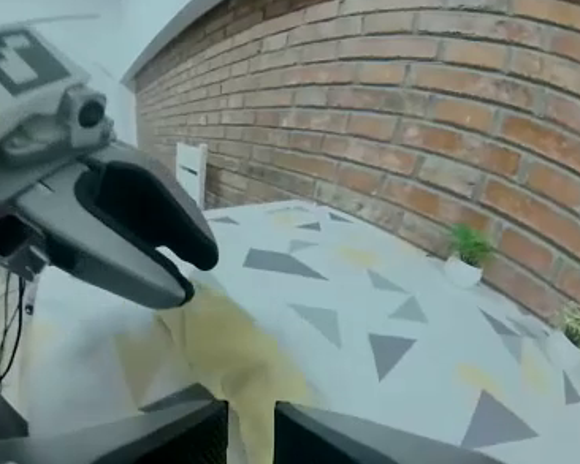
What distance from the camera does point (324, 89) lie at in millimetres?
582

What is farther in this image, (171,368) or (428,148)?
(428,148)

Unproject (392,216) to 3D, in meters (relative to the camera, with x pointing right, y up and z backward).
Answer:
(0.219, 0.039, -0.510)

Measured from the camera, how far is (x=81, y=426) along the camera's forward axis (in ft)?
0.279

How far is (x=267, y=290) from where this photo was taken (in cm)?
26.7

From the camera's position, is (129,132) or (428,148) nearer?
(428,148)

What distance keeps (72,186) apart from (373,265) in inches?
14.91

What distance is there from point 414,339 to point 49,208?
0.315 m

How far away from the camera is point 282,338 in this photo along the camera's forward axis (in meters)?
0.201

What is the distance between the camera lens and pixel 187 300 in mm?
117

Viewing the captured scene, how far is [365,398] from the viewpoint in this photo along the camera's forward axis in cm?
15.4

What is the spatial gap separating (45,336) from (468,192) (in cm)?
62.8

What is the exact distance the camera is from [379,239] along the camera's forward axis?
48.3 cm

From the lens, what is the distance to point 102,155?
0.125 metres

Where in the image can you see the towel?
(221,342)

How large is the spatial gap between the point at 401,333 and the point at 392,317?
26 millimetres

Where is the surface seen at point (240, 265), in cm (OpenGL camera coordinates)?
(-6.6, -4.3, -31.0)

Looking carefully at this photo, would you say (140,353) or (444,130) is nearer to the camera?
(140,353)
